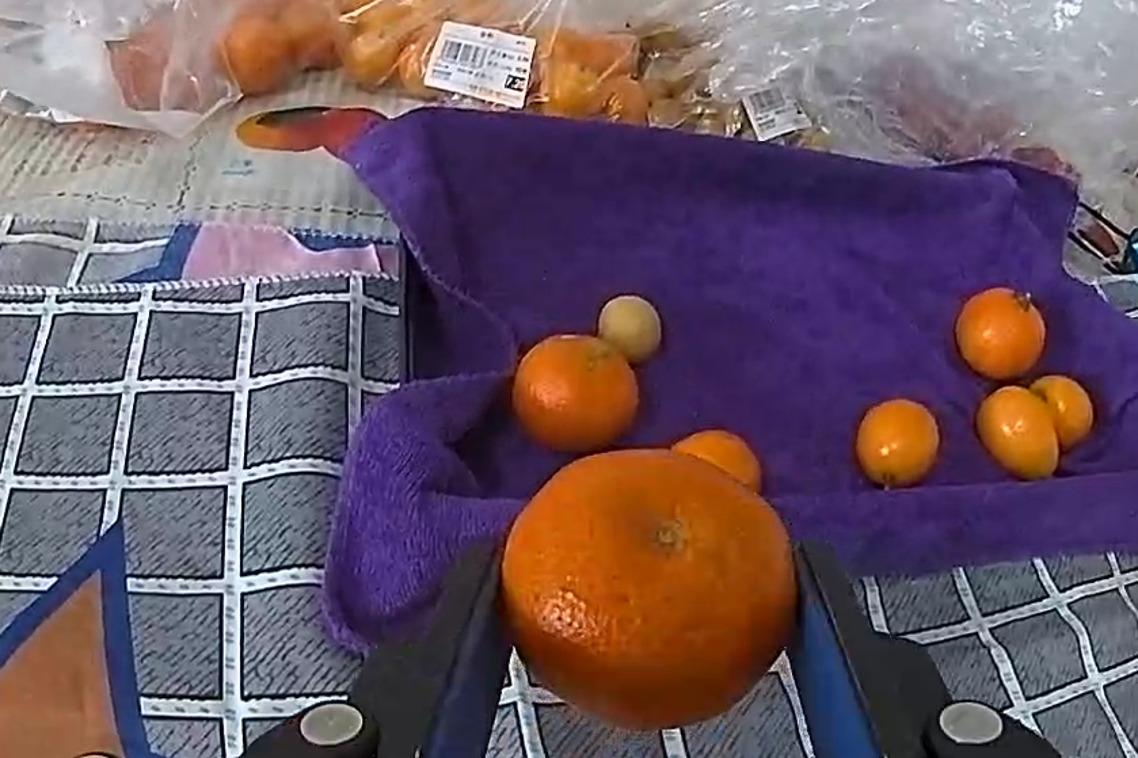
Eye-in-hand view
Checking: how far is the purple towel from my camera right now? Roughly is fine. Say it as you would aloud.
Three hundred seventy-eight millimetres
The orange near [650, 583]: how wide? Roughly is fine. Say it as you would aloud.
Thirty-nine millimetres
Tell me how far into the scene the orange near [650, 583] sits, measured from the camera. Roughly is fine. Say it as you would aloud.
Ninety-nine millimetres
